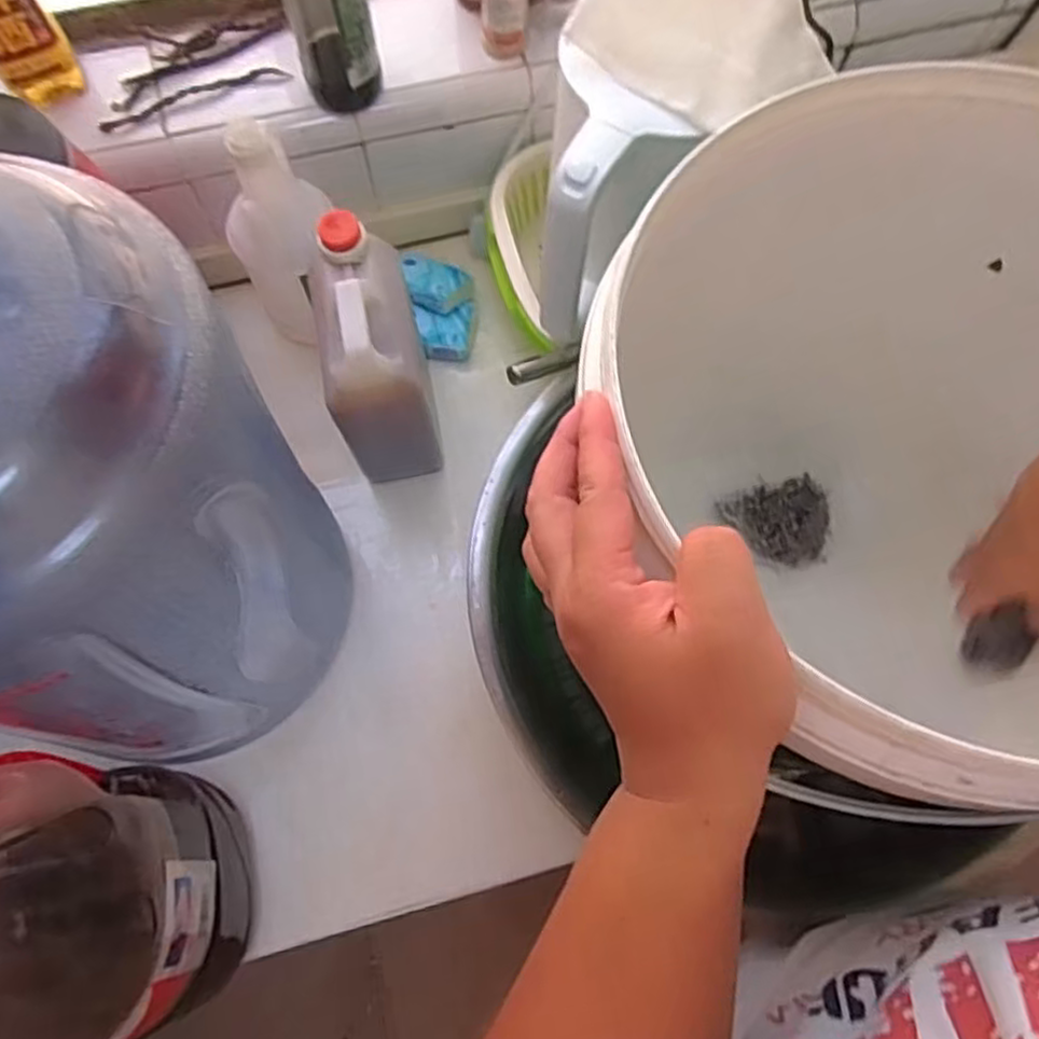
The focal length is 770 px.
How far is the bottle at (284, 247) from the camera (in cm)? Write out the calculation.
Opposite edges: (277, 136), (280, 331)
Real size ≈ 15.8 cm
Apparent size = √((280 - 277)² + (331 - 136)²) = 195 px
Distance = focal length · real size / apparent size = 770 · 15.8 / 195 = 62.4 cm
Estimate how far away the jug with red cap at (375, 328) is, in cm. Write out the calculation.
Opposite edges: (341, 209), (396, 481)
Real size ≈ 21.6 cm
Apparent size = √((396 - 341)² + (481 - 209)²) = 278 px
Distance = focal length · real size / apparent size = 770 · 21.6 / 278 = 59.8 cm
